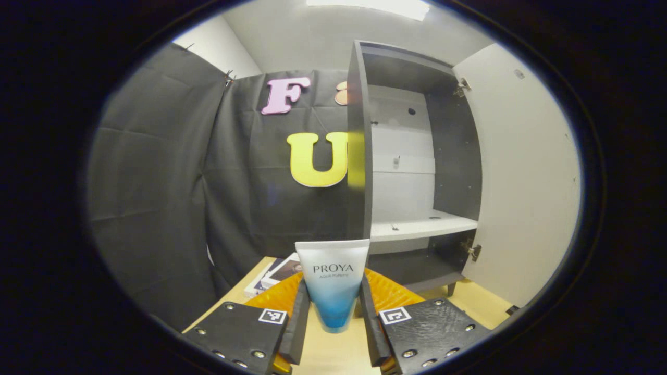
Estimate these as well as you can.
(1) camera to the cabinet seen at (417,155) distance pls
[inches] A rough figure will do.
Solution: 25 in.
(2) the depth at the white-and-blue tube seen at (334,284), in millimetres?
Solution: 103 mm.
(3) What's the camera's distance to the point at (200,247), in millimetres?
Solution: 623 mm.
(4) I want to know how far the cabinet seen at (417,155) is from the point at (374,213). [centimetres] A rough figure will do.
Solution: 34 cm.
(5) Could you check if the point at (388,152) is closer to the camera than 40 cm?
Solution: No.
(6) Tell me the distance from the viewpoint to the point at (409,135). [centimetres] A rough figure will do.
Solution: 64 cm.
